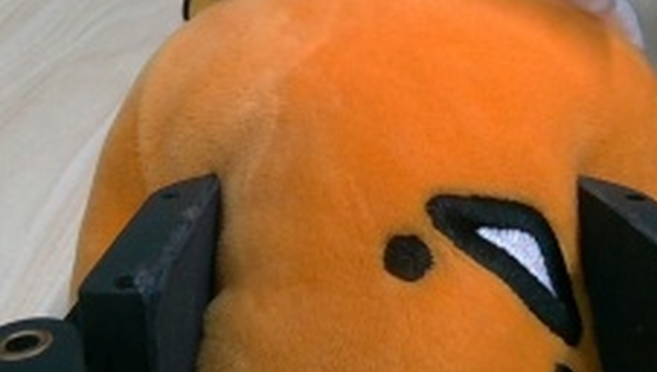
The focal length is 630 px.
Input: Less than 2 inches from the camera: is that where point (x=641, y=178) is?
Output: no
Input: What distance is point (x=638, y=111) from the camera at?
Output: 4.1 inches
Input: In terms of distance to the camera, which is greater: point (x=655, y=36) or point (x=559, y=231)?
Output: point (x=655, y=36)
Input: How far back from the lens is point (x=495, y=132)?
Output: 3.6 inches
